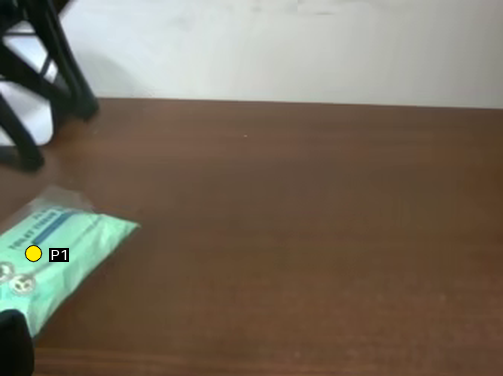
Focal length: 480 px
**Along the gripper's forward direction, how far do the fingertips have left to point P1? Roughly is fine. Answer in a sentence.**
The forward distance from the fingertips along the gripper's pointing direction to point P1 is 177 mm.

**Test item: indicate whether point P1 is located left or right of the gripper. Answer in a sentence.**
Relative to my fingers, point P1 is on my left.

